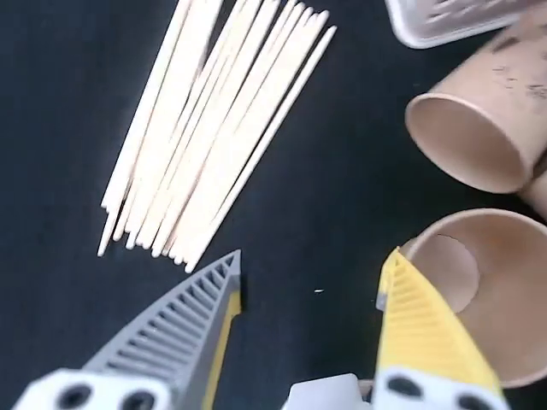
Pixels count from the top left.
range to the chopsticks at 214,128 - 27.1 centimeters.
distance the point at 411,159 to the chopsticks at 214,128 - 13.4 centimeters.
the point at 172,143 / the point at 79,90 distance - 8.5 centimeters.
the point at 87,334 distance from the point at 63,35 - 22.4 centimeters.
